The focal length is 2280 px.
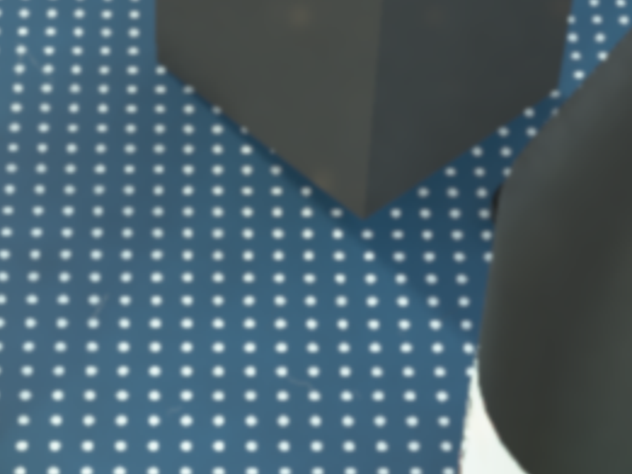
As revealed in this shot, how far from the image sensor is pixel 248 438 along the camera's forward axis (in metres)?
0.578

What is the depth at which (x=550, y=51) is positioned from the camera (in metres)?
0.656

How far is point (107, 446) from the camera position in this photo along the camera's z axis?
1.886ft

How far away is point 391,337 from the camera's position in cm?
60.4
